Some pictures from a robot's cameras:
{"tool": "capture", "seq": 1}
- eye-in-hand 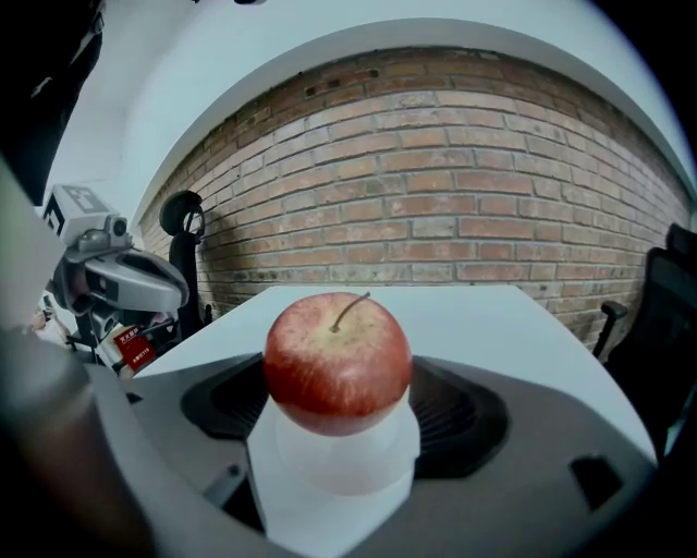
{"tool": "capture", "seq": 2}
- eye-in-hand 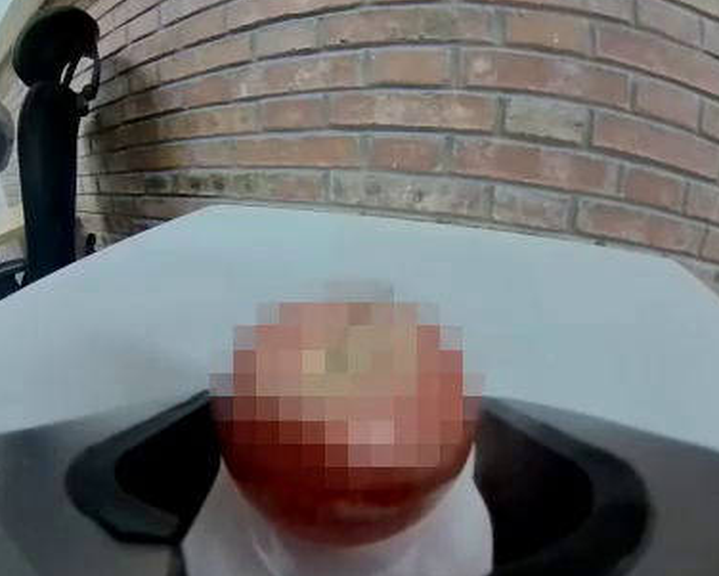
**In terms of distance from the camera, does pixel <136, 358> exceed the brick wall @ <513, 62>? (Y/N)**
N.

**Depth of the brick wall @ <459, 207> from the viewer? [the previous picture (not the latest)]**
The distance from the camera to the brick wall @ <459, 207> is 16.1 inches.

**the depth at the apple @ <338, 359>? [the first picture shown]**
The distance from the camera to the apple @ <338, 359> is 2.3 inches.

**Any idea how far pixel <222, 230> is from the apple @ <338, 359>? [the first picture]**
The actual distance between pixel <222, 230> and the apple @ <338, 359> is close to 37.1 inches.

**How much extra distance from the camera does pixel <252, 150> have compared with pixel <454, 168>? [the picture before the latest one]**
The depth of pixel <252, 150> exceeds that of pixel <454, 168> by 5.7 inches.

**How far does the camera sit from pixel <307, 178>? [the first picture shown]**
Pixel <307, 178> appears at a camera distance of 20.0 inches.

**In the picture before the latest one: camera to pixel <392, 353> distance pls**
Relative to the camera, pixel <392, 353> sits at a depth of 2.5 inches.

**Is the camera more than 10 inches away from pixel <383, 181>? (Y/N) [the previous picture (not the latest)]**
Y.

